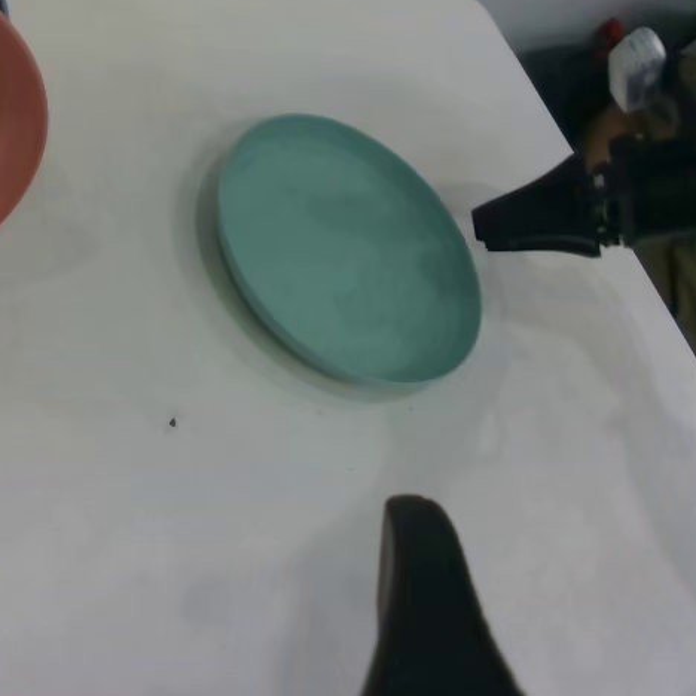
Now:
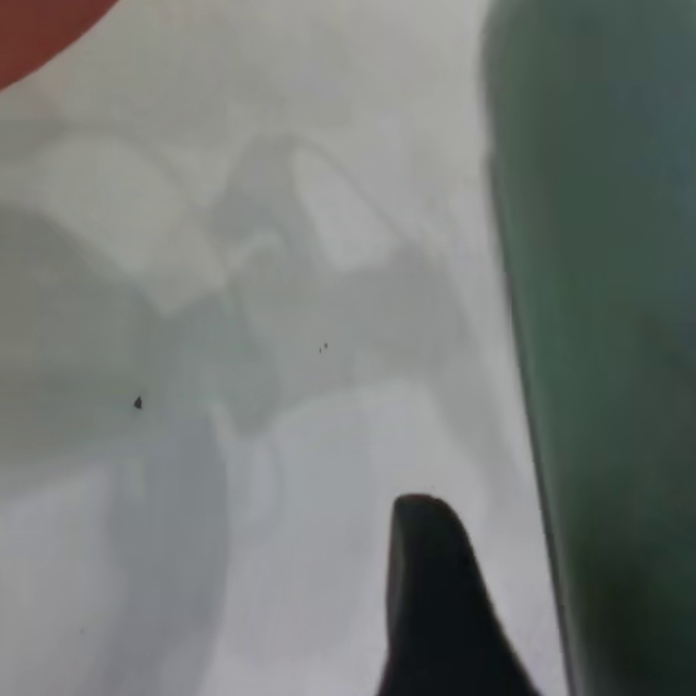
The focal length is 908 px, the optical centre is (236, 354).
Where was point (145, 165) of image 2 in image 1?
[167, 262]
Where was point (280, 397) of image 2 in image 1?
[305, 414]
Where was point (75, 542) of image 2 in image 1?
[137, 523]
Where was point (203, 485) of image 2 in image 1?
[241, 481]
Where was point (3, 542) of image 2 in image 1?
[82, 523]
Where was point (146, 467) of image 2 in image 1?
[190, 470]
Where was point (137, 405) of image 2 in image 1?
[178, 427]
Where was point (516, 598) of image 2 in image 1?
[589, 570]
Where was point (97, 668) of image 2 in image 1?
[164, 610]
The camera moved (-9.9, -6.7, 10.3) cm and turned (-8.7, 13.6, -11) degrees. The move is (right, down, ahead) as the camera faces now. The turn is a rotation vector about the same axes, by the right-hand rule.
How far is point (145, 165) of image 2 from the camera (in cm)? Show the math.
Match in image 1: (167, 262)
Lens distortion: small
With the camera's turn undone = (167, 262) rotated by (8.7, -13.6, 11) degrees = (-28, 78)
Parallax in x = -28 - 145 = -173 px
Pixels from centre = -28 - 236 = -264 px
Depth = (focal length * move right - pixels from centre * move ahead) / parallax = (908 * (-9.9) - (-264) * 10.3) / (-173) = (-8989.2 - (-2719.2)) / (-173) = -6270 / (-173) = 36.2 cm
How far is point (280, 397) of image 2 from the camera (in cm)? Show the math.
Match in image 1: (305, 414)
Lens distortion: small
With the camera's turn undone = (305, 414) rotated by (8.7, -13.6, 11) degrees = (89, 267)
Parallax in x = 89 - 280 = -191 px
Pixels from centre = 89 - 236 = -147 px
Depth = (focal length * move right - pixels from centre * move ahead) / parallax = (908 * (-9.9) - (-147) * 10.3) / (-191) = (-8989.2 - (-1514.1)) / (-191) = -7475.1 / (-191) = 39.1 cm
